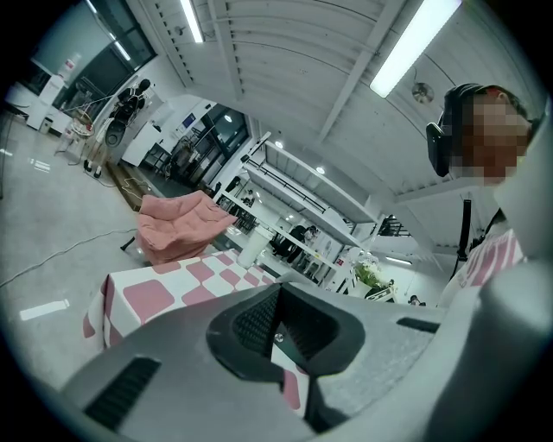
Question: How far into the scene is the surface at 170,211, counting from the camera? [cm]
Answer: The camera is 109.1 centimetres from the surface at 170,211.

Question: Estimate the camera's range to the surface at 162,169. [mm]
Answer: The depth is 3236 millimetres.

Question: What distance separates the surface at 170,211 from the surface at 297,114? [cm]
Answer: Approximately 252.1 centimetres.

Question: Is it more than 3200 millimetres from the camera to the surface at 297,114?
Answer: No.

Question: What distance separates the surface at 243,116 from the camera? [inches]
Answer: Depth: 218.4 inches.

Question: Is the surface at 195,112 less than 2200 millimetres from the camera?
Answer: No.

